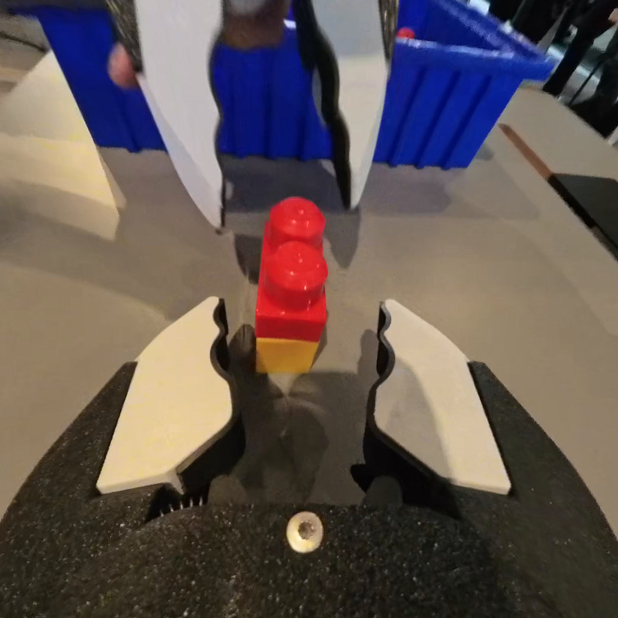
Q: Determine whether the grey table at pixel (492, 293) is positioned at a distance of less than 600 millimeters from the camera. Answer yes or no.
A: yes
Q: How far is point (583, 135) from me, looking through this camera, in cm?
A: 47.1 centimeters
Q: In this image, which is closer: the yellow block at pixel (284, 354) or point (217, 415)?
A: point (217, 415)
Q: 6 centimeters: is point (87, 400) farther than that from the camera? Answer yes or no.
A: yes
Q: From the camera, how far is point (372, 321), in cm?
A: 20.8 centimeters
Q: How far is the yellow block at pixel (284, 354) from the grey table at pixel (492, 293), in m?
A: 0.183 meters
